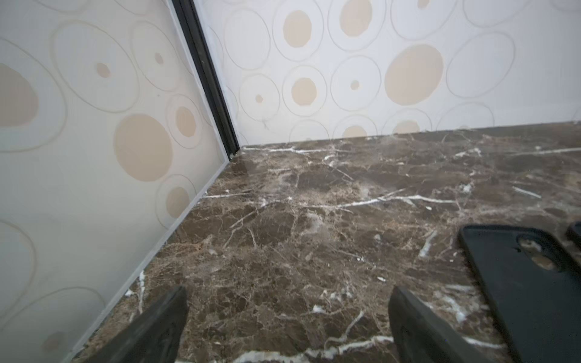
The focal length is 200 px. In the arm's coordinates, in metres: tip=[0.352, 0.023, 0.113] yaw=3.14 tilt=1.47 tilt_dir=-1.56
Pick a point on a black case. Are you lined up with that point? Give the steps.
Black case: at (528, 282)
Where the gripper would land if it went straight down: below the image
Error right in the image ≈ 0.193 m
Error up in the image ≈ 0.048 m
Image right, in the arm's axes = (cos(yaw), sin(yaw)) = (cos(3.14), sin(3.14)) = (-1.000, 0.002)
Image up, in the arm's axes = (-sin(yaw), cos(yaw)) = (-0.002, -1.000)
Move = error right × image right + error up × image up = 0.193 × (-1.000, 0.002) + 0.048 × (-0.002, -1.000) = (-0.193, -0.048) m
Goal = tip + move = (0.352, 0.023) + (-0.193, -0.048) = (0.159, -0.025) m
Length of the move = √((-0.193)² + (-0.048)²) = 0.199 m
Lined up (within 0.02 m)? 0.199 ≥ 0.02, so no
